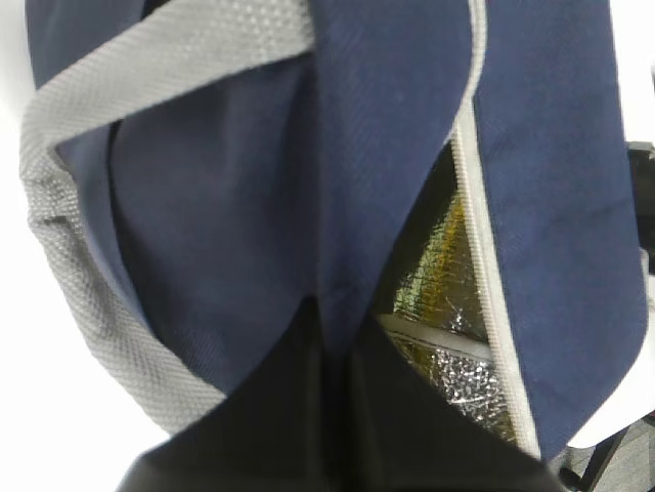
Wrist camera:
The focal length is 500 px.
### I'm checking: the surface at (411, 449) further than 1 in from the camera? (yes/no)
yes

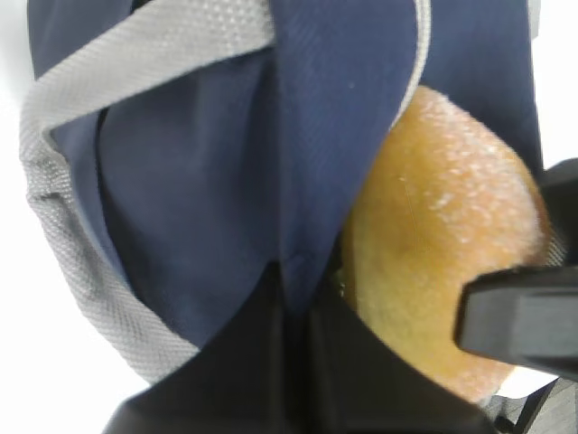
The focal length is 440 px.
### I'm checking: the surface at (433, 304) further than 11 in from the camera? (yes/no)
no

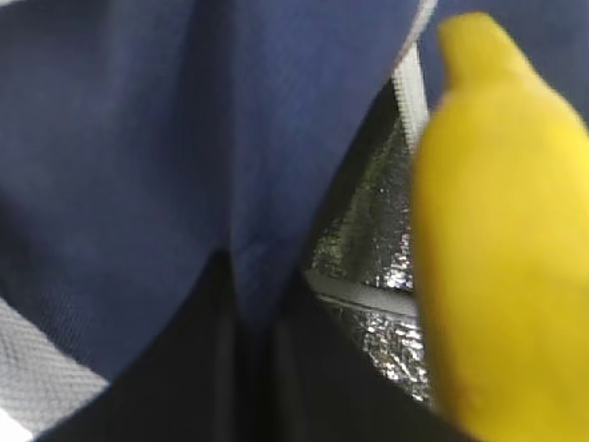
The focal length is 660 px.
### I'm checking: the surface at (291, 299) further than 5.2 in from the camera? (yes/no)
no

